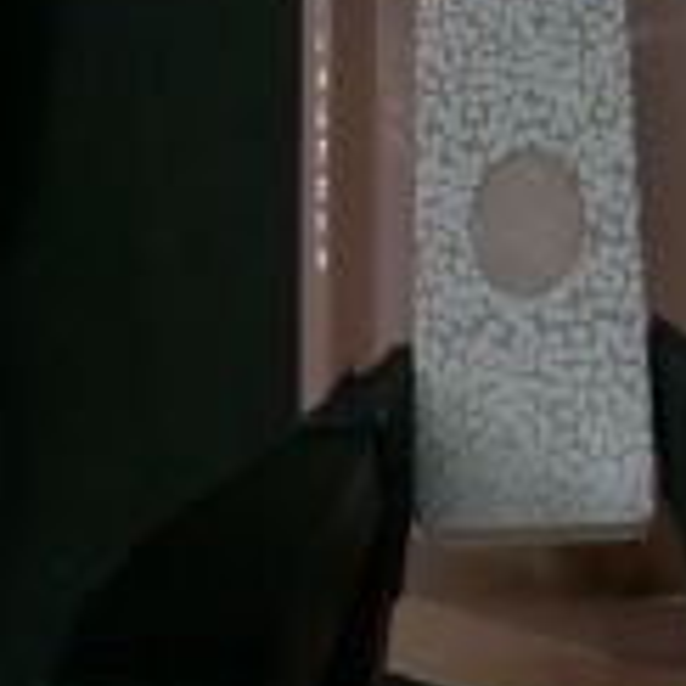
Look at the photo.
> What is the depth value of the spot at x=2, y=565 in inches? No need to be exact.
9 inches
> How far into the scene is the spot at x=126, y=328, counting from the camera in inches? No need to be exact.
8 inches
> How far away from the viewer does the spot at x=120, y=503 sit in inches? No need to be exact.
9 inches
> I want to know how far the spot at x=385, y=36 is from the camera. (Unit: inches) No need to be exact.
7 inches
> Depth comparison between the spot at x=25, y=587 and the spot at x=683, y=621: which is farther?
the spot at x=25, y=587
